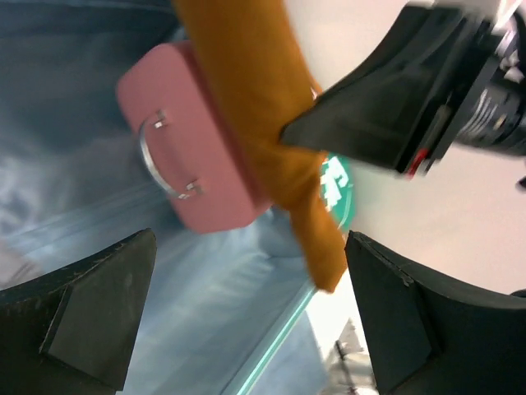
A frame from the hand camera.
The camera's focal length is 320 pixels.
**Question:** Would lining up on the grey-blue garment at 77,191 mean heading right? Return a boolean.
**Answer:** false

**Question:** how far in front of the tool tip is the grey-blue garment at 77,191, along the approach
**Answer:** The grey-blue garment at 77,191 is 13.5 cm ahead.

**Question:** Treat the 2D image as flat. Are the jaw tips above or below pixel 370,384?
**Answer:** The jaw tips appear above pixel 370,384 in the 2D image.

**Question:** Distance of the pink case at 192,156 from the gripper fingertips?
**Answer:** Something like 20.5 cm.

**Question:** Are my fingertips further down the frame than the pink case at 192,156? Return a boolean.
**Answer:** True.

